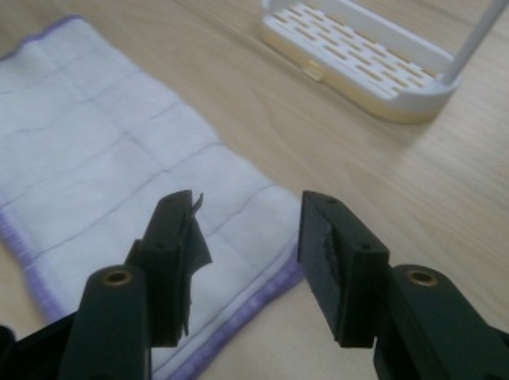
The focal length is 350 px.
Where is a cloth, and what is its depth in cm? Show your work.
Location: (98, 177)
Edges: (27, 285), (181, 100)
Size in the image = sqrt((181 - 27)^2 + (285 - 100)^2) = 241 px
Physical size: about 15.3 cm
Distance = focal length * physical size / size in the image = 350 * 15.3 / 241 = 22.2 cm
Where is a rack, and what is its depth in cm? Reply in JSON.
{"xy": [365, 62], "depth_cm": 26.2}
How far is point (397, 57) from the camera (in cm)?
26.6
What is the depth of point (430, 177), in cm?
21.5
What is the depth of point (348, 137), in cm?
23.5
